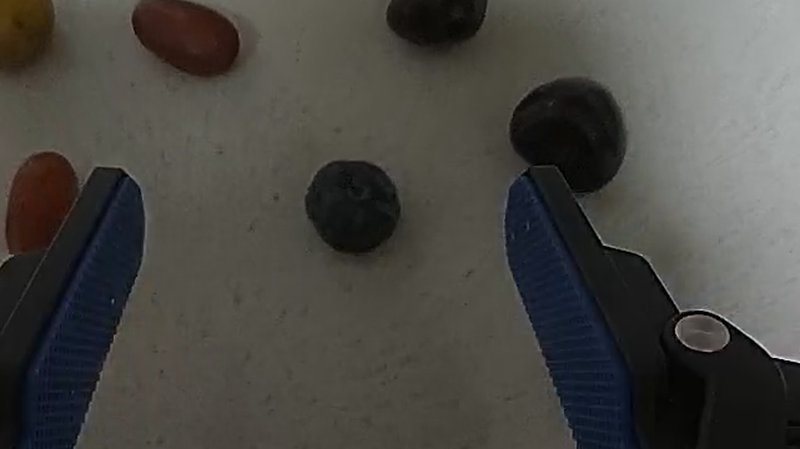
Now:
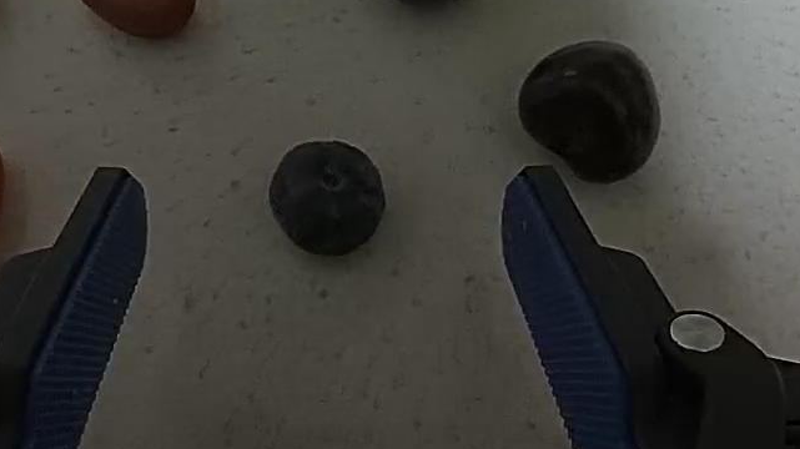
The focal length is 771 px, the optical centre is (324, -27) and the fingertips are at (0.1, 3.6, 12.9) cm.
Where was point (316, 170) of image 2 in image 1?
[344, 183]
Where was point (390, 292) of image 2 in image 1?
[406, 287]
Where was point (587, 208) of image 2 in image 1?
[587, 211]
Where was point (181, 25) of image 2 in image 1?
[227, 65]
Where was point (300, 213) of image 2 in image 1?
[331, 218]
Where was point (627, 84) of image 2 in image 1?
[599, 114]
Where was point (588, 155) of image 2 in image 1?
[570, 170]
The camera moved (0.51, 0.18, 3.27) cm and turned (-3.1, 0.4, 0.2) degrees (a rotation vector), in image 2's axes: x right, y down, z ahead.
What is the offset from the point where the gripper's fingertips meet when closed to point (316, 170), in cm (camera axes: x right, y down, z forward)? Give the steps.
Same point in image 1: (344, 183)
Lens distortion: too large to triangulate
Depth ~ 14.2 cm
Right of the camera = (x - centre x) * depth / focal length = (316 - 324) * 14.2 / 771 = -0.1 cm
Down from the camera = (y - centre y) * depth / focal length = (170 - (-27)) * 14.2 / 771 = 3.6 cm
From the fingertips = (right, down, depth) - fingertips = (-0.1, 3.6, 14.2) - (0.1, 3.6, 12.9) = (-0.2, 0.0, 1.3) cm
Between the fingers? maybe
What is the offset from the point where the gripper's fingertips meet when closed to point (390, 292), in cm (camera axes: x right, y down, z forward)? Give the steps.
Same point in image 1: (406, 287)
Lens distortion: significant, but it mostly cancels in the depth
With the camera's turn undone = (406, 287) rotated by (3.1, -0.4, -0.2) degrees = (400, 239)
Parallax in y = 239 - 292 = -53 px
Pixels from centre = 239 - (-27) = 266 px
Depth = (focal length * move down - pixels from centre * move ahead) / parallax = (771 * 0.18 - 266 * 3.27) / (-53) = (138.78 - 869.82) / (-53) = -731.04 / (-53) = 13.8 cm
Right of the camera ~ 1.3 cm
Down from the camera ~ 6.1 cm
From the fingertips = (right, down, depth) - fingertips = (1.3, 6.1, 13.8) - (0.1, 3.6, 12.9) = (1.2, 2.5, 0.9) cm
Between the fingers? no
